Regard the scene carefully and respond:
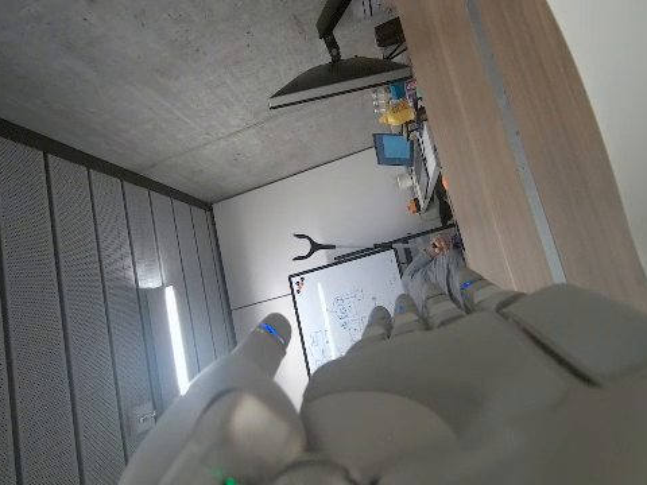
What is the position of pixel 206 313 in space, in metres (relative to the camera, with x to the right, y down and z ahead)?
(-0.902, 0.509, 2.326)

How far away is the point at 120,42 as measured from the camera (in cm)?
117.3

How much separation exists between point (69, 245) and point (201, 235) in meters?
1.066

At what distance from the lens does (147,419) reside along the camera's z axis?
1.610 metres

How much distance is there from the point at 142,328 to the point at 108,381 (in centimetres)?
32.1

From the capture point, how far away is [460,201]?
454mm

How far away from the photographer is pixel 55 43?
1123mm

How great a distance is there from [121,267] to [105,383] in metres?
0.586

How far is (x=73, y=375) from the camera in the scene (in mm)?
1351

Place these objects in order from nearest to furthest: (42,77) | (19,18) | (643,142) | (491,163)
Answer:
(643,142) → (491,163) → (19,18) → (42,77)

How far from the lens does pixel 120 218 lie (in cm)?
183.8

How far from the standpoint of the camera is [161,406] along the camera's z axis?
1.718m

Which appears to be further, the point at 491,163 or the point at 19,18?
the point at 19,18

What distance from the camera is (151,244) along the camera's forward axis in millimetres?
2015

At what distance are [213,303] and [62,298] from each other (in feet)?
3.624

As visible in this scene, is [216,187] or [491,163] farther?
[216,187]

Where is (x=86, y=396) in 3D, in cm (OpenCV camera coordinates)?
(-108.8, 65.6, 137.8)

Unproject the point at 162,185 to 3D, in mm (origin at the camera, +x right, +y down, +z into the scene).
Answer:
(-1190, -386, 2271)

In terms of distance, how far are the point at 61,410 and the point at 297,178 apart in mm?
2013

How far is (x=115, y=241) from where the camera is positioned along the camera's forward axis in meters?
1.761

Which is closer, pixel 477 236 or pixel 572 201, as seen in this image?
pixel 572 201

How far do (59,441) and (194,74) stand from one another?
1.545 metres

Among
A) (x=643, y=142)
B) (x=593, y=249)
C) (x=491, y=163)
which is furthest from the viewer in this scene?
(x=491, y=163)
